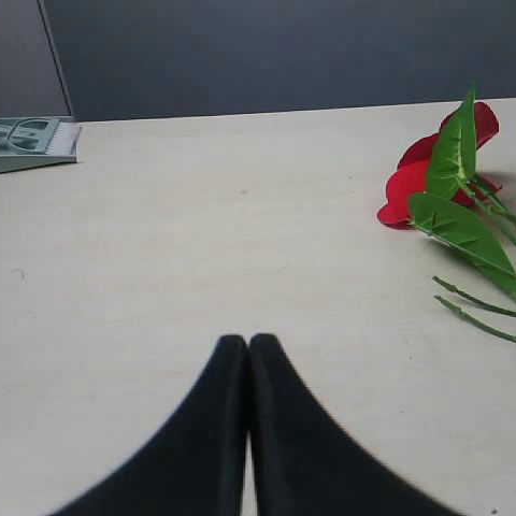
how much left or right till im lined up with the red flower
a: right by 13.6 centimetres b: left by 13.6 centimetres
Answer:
a
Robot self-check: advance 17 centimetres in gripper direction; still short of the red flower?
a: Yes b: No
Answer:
a
